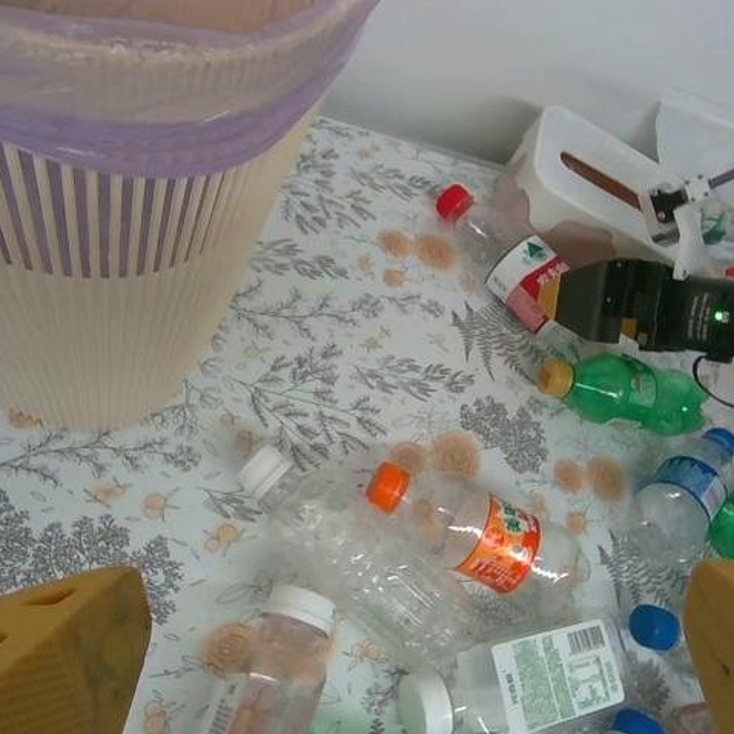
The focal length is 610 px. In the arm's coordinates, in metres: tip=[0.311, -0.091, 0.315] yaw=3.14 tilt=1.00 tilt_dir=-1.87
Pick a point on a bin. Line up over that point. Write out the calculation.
Bin: pixel (89, 277)
Where the gripper would land: (199, 667)
Error right in the picture ≈ -0.074 m
Error up in the picture ≈ 0.114 m
Picture right, in the arm's axes = (cos(yaw), sin(yaw)) = (cos(3.14), sin(3.14)) = (-1.000, 0.002)
Picture up, in the arm's axes = (-sin(yaw), cos(yaw)) = (-0.002, -1.000)
Move = error right × picture right + error up × picture up = -0.074 × (-1.000, 0.002) + 0.114 × (-0.002, -1.000) = (0.074, -0.114) m
Goal = tip + move = (0.311, -0.091) + (0.074, -0.114) = (0.385, -0.205) m
Distance to move = √(0.074² + (-0.114)²) = 0.136 m
Lined up before moving (within 0.02 m)? 0.136 ≥ 0.02, so no
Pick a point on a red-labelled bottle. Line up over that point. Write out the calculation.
Red-labelled bottle: pixel (521, 277)
Where the gripper would land: (199, 667)
Error right in the picture ≈ 0.211 m
Error up in the picture ≈ 0.292 m
Picture right, in the arm's axes = (cos(yaw), sin(yaw)) = (cos(3.14), sin(3.14)) = (-1.000, 0.002)
Picture up, in the arm's axes = (-sin(yaw), cos(yaw)) = (-0.002, -1.000)
Move = error right × picture right + error up × picture up = 0.211 × (-1.000, 0.002) + 0.292 × (-0.002, -1.000) = (-0.212, -0.292) m
Goal = tip + move = (0.311, -0.091) + (-0.212, -0.292) = (0.099, -0.383) m
Distance to move = √((-0.212)² + (-0.292)²) = 0.361 m
Lined up before moving (within 0.02 m)? 0.361 ≥ 0.02, so no
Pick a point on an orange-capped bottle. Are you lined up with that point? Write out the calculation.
Orange-capped bottle: pixel (456, 538)
Where the gripper would land: (199, 667)
Error right in the picture ≈ 0.147 m
Error up in the picture ≈ 0.076 m
Picture right, in the arm's axes = (cos(yaw), sin(yaw)) = (cos(3.14), sin(3.14)) = (-1.000, 0.002)
Picture up, in the arm's axes = (-sin(yaw), cos(yaw)) = (-0.002, -1.000)
Move = error right × picture right + error up × picture up = 0.147 × (-1.000, 0.002) + 0.076 × (-0.002, -1.000) = (-0.147, -0.076) m
Goal = tip + move = (0.311, -0.091) + (-0.147, -0.076) = (0.164, -0.167) m
Distance to move = √((-0.147)² + (-0.076)²) = 0.165 m
Lined up (within 0.02 m)? 0.165 ≥ 0.02, so no
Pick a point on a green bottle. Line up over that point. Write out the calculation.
Green bottle: pixel (633, 392)
Where the gripper would land: (199, 667)
Error right in the picture ≈ 0.309 m
Error up in the picture ≈ 0.203 m
Picture right, in the arm's axes = (cos(yaw), sin(yaw)) = (cos(3.14), sin(3.14)) = (-1.000, 0.002)
Picture up, in the arm's axes = (-sin(yaw), cos(yaw)) = (-0.002, -1.000)
Move = error right × picture right + error up × picture up = 0.309 × (-1.000, 0.002) + 0.203 × (-0.002, -1.000) = (-0.309, -0.202) m
Goal = tip + move = (0.311, -0.091) + (-0.309, -0.202) = (0.002, -0.293) m
Distance to move = √((-0.309)² + (-0.202)²) = 0.369 m
Lined up before moving (within 0.02 m)? 0.369 ≥ 0.02, so no
